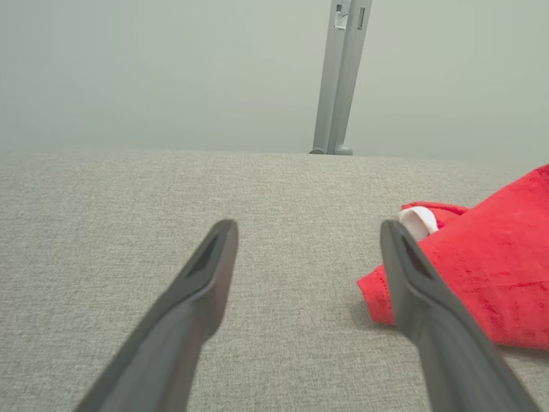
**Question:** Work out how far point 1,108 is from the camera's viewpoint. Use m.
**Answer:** 0.637

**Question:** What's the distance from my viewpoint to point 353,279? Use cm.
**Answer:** 23.7

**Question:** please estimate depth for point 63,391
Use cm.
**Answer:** 17.0

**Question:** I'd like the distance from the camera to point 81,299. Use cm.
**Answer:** 21.3

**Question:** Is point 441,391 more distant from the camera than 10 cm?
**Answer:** no

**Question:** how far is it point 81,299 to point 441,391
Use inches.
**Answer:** 8.2

